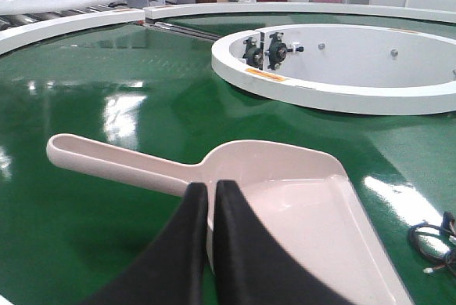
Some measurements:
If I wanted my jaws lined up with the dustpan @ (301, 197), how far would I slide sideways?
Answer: For the dustpan @ (301, 197): 95 mm right.
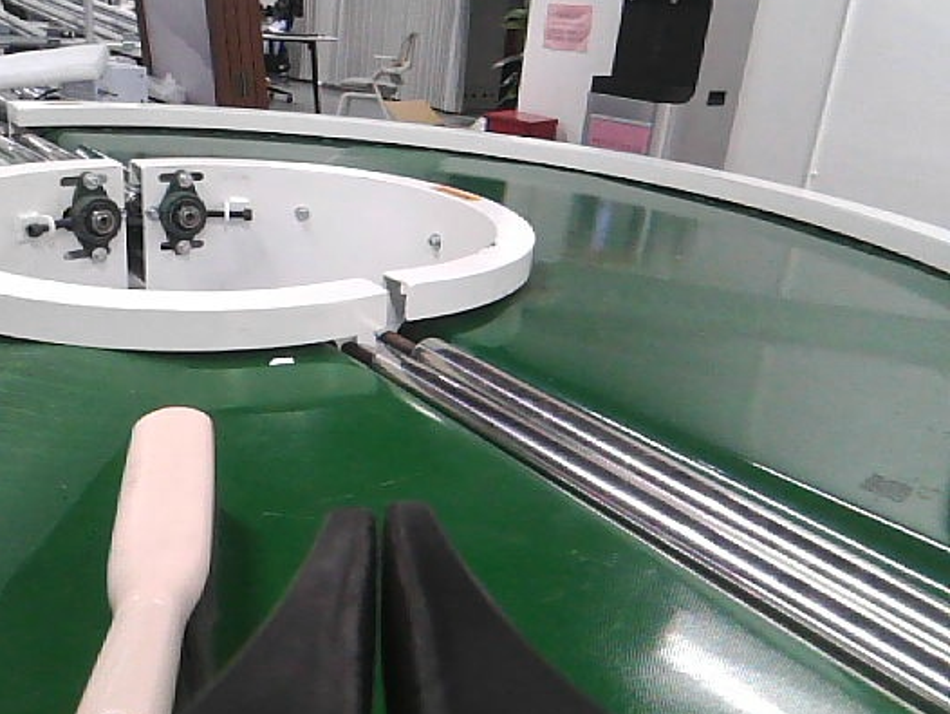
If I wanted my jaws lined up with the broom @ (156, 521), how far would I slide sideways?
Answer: For the broom @ (156, 521): 84 mm left.
